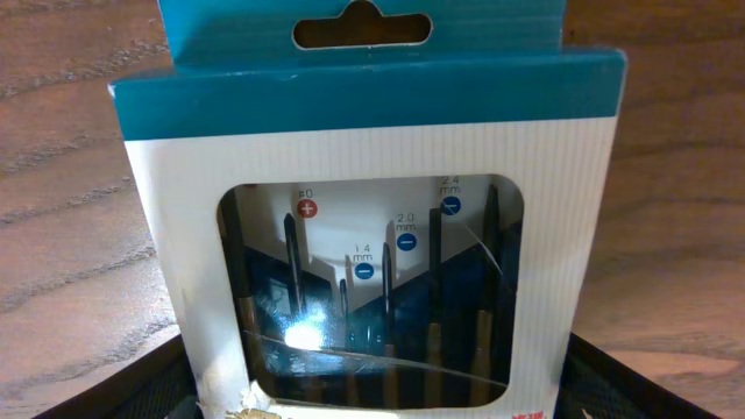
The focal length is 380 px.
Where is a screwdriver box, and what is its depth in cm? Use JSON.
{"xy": [368, 172], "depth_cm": 6.0}
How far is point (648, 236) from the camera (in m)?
0.09
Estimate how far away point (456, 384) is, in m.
0.08
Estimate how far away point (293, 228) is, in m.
0.07
